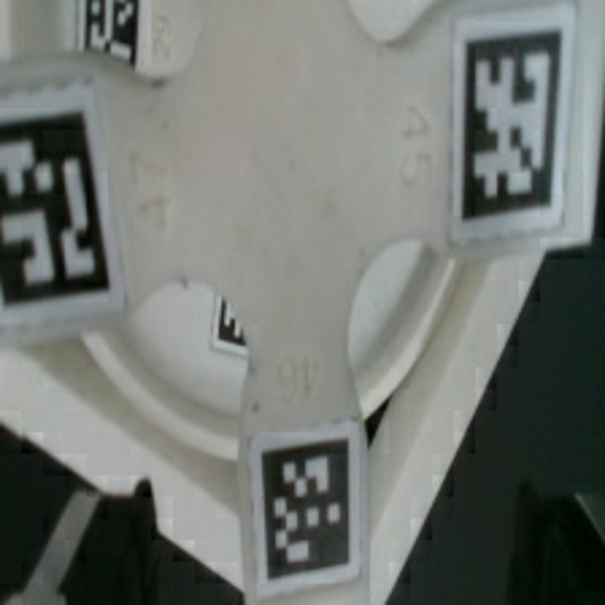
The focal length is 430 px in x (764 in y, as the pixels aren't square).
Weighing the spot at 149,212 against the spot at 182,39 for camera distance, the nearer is the spot at 149,212.
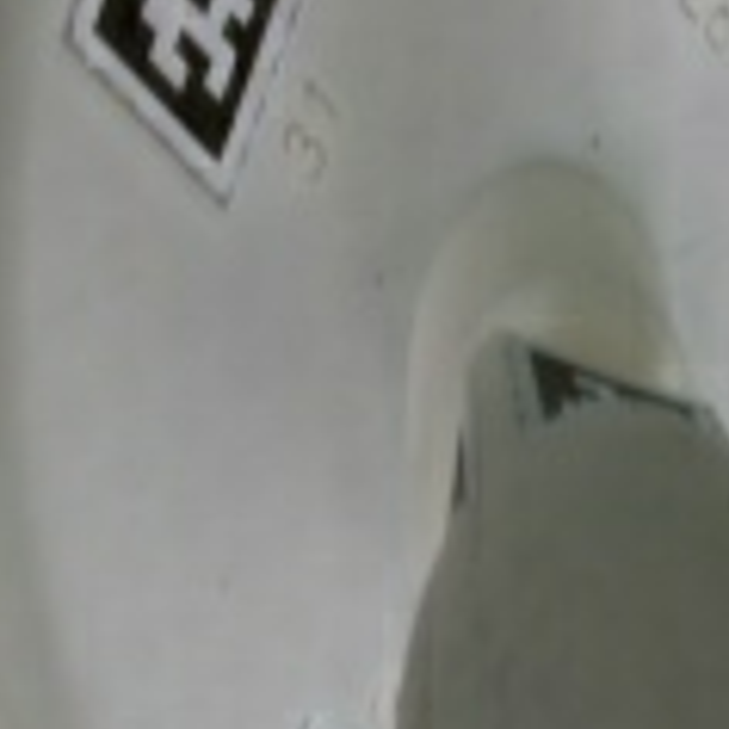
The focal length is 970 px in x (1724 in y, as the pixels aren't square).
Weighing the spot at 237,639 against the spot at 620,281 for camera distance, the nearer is the spot at 620,281.
